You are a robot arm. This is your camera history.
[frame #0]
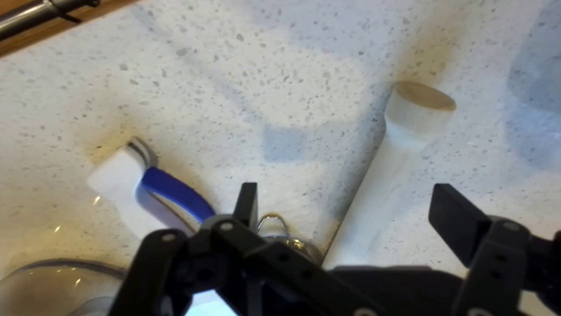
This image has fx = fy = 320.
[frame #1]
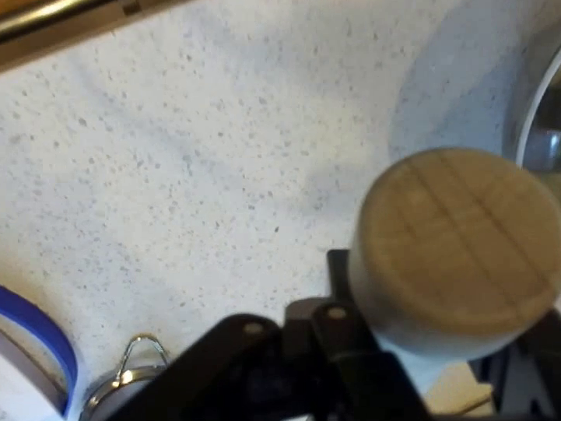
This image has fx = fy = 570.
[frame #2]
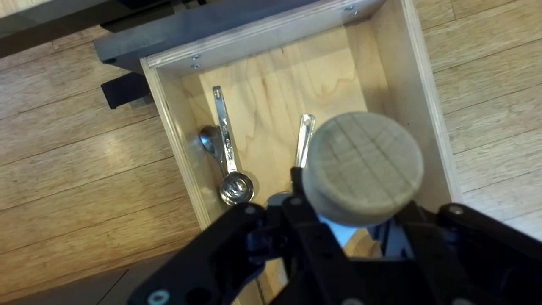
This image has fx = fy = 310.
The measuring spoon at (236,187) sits 389 mm from the camera.
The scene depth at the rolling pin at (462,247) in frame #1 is 110 mm.
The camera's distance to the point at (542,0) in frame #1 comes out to 346 mm.
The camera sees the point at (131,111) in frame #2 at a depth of 968 mm.
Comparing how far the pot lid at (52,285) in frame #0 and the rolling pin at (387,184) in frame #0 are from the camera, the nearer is the rolling pin.
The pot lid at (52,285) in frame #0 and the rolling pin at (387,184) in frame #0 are 297 mm apart.
